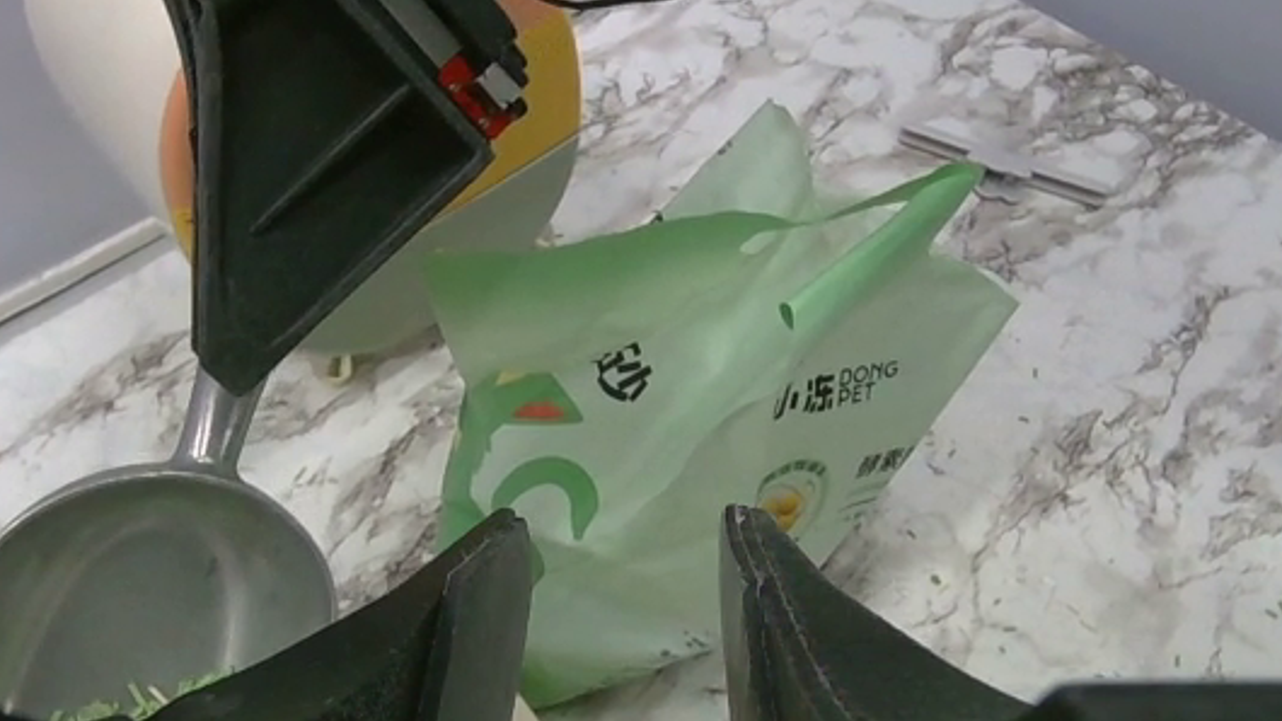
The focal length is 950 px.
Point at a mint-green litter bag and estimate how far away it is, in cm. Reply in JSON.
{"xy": [787, 402], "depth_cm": 31.6}
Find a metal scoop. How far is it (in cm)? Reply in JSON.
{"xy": [153, 579], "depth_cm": 23.8}
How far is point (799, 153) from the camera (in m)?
0.35
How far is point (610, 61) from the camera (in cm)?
73.9
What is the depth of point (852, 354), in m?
0.33
